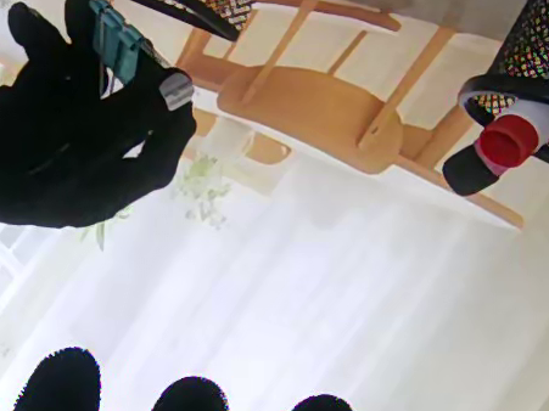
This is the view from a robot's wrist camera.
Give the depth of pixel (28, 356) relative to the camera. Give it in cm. 54.3 centimetres
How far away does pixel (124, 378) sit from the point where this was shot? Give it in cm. 49.5 centimetres
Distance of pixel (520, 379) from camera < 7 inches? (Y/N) N
